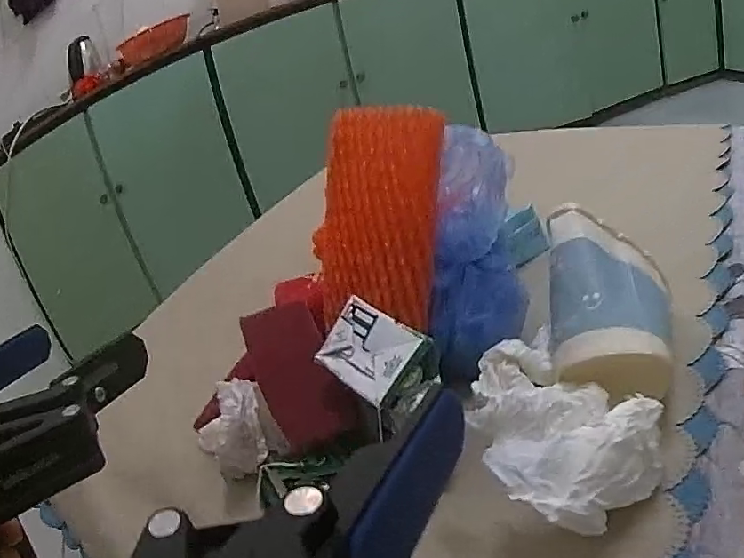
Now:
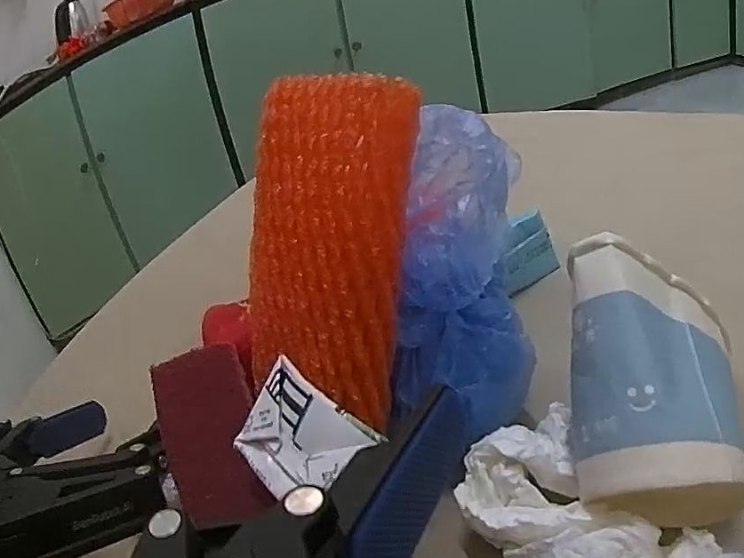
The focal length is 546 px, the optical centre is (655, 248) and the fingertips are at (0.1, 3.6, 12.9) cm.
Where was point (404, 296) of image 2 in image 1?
[437, 254]
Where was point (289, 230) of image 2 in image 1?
[357, 211]
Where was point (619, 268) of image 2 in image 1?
[578, 225]
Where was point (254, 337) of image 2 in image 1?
[325, 291]
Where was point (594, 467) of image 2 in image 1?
[562, 350]
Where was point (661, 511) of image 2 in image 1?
[609, 381]
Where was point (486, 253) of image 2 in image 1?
[492, 223]
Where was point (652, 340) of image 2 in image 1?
[600, 269]
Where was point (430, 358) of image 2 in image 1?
[455, 295]
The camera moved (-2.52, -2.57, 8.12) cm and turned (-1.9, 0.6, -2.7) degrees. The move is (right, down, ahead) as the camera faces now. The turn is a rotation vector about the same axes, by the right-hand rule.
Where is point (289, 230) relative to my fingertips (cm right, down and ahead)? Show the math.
Match in image 1: (357, 211)
Lens distortion: too large to triangulate
Depth by eye ≈ 14.5 cm
Right of the camera ≈ -11.6 cm
Down from the camera ≈ -0.6 cm
From the fingertips = (right, down, depth) - fingertips = (-11.6, -0.6, 14.5) - (0.1, 3.6, 12.9) = (-11.7, -4.2, 1.6) cm
Would closing now pinch that exact spot? no
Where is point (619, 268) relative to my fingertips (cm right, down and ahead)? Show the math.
Match in image 1: (578, 225)
Lens distortion: small
With the camera's turn undone = (578, 225) rotated by (1.9, -0.6, 2.7) degrees = (574, 203)
Shift in y = 203 - 268 = -65 px
Pixels from centre = 203 - 248 = -45 px
Depth = (focal length * move down - pixels from centre * move ahead) / shift = (546 * (-2.57) - (-45) * 8.12) / (-65) = (-1403.22 - (-365.4)) / (-65) = -1037.82 / (-65) = 16.0 cm
Right of the camera = (x - centre x) * depth / focal length = (619 - 655) * 16.0 / 546 = -1.1 cm
Down from the camera = (y - centre y) * depth / focal length = (268 - 248) * 16.0 / 546 = 0.6 cm
From the fingertips = (right, down, depth) - fingertips = (-1.1, 0.6, 16.0) - (0.1, 3.6, 12.9) = (-1.2, -3.0, 3.1) cm
Would closing now pinch that exact spot? no
